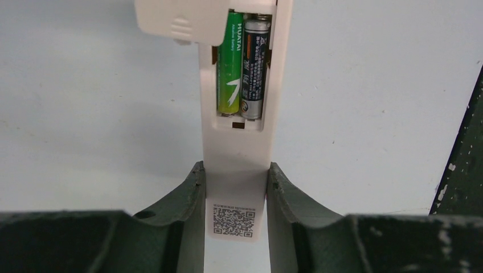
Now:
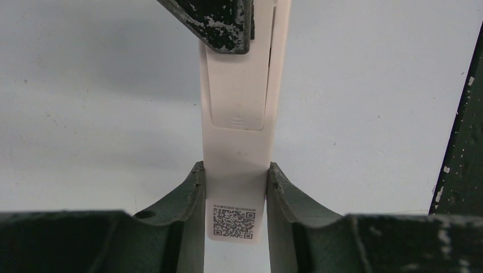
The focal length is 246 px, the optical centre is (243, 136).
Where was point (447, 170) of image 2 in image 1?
[453, 168]
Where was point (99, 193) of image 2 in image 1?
[69, 201]
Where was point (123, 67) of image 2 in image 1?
[82, 57]
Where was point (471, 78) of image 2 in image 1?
out of view
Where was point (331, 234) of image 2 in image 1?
on the gripper
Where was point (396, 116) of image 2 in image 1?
[402, 111]
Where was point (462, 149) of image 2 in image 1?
[470, 146]
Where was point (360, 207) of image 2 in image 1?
[359, 208]
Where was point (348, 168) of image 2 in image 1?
[348, 168]
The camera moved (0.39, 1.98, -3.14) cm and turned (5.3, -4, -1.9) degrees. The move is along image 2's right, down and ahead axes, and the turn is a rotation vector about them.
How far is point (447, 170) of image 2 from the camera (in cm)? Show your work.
In image 1: (453, 168)
Lens distortion: small
With the camera's turn undone = (453, 168) rotated by (-5.3, 4, 1.9) degrees = (487, 202)
Disparity in x = 487 - 447 = 40 px
Pixels from centre = 487 - 243 = 244 px
Depth = (focal length × move right - pixels from centre × move ahead) / disparity = (246 × 0.39 - 244 × (-3.14)) / 40 = (95.94 - (-766.16)) / 40 = 862.1 / 40 = 21.6 cm
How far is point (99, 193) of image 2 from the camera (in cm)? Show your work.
In image 1: (69, 201)
Lens distortion: small
With the camera's turn undone = (69, 201) rotated by (-5.3, 4, 1.9) degrees = (87, 217)
Disparity in y = 217 - 193 = 24 px
Pixels from centre = 217 - 136 = 81 px
Depth = (focal length × move down - pixels from centre × move ahead) / disparity = (246 × 1.98 - 81 × (-3.14)) / 24 = (487.08 - (-254.34)) / 24 = 741.42 / 24 = 30.9 cm
